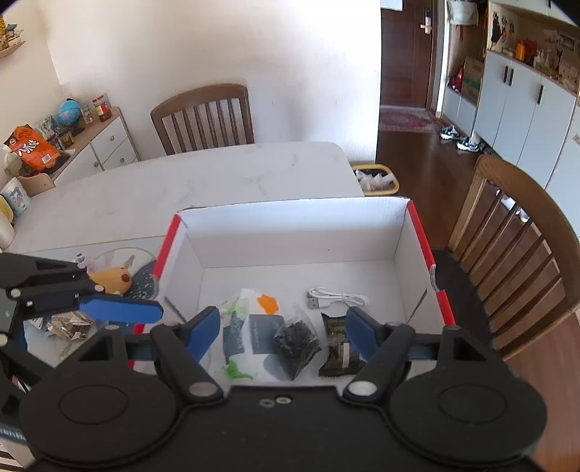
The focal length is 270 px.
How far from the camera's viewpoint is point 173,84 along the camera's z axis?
1.01 m

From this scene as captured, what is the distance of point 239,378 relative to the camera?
234 millimetres

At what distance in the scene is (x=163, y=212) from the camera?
48.8 cm

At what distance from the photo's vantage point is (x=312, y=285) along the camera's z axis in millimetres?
346

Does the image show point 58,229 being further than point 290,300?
Yes

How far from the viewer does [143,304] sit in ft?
0.53

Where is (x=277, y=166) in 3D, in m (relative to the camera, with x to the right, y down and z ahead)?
(-0.013, -0.167, 0.539)

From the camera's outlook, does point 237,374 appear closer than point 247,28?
Yes

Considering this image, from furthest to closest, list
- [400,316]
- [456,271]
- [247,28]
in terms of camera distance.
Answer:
[247,28] → [456,271] → [400,316]

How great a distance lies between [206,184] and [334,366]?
425 millimetres

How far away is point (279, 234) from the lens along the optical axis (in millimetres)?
329

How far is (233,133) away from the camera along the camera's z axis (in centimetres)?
118.1

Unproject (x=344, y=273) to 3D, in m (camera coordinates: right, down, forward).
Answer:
(0.081, 0.034, 0.351)

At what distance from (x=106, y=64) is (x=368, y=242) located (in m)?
1.41

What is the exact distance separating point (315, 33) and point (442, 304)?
3.752 ft

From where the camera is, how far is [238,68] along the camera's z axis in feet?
3.22

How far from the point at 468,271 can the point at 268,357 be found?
2.341 ft

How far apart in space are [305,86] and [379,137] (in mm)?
1303

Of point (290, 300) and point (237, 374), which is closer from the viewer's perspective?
point (237, 374)

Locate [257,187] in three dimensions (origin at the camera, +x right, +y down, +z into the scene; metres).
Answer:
(-0.048, -0.113, 0.499)

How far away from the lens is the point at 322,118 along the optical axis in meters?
1.17

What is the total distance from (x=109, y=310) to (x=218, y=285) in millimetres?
216

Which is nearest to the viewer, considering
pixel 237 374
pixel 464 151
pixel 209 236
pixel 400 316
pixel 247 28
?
pixel 237 374
